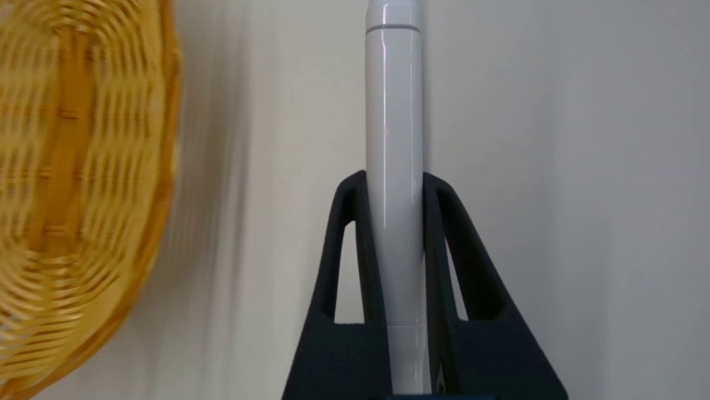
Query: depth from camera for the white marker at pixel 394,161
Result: 12.3 centimeters
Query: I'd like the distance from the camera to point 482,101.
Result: 15.9 centimeters
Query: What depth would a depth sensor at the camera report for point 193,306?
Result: 16.5 centimeters
